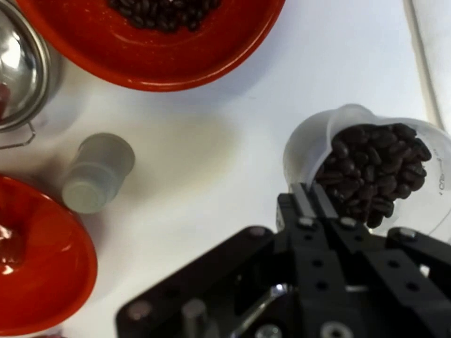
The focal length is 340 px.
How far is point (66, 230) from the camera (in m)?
0.31
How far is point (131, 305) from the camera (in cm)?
8.8
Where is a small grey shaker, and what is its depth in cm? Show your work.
Location: (100, 171)
Endpoints: (72, 160), (121, 187)
Apparent size = sqrt((121 - 72)^2 + (187 - 160)^2) = 56 px
True size: about 3.9 cm
Distance from the camera = focal length * true size / apparent size = 340 * 3.9 / 56 = 23.7 cm
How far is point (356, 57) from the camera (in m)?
0.28
